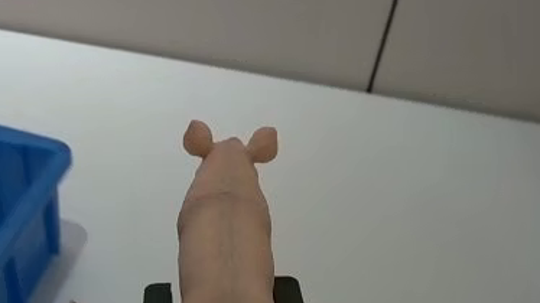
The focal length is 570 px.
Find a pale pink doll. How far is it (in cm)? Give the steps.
Location: (223, 243)
Edge pixels: (178, 265), (273, 270)
Size in pixels = sqrt((273 - 178)^2 + (270 - 265)^2) = 95 px
Actual size ≈ 2.7 cm
Distance from the camera = focal length * actual size / size in pixels = 570 * 2.7 / 95 = 16.2 cm
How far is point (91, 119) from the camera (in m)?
0.477
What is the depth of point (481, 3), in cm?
49.6
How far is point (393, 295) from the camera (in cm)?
35.7
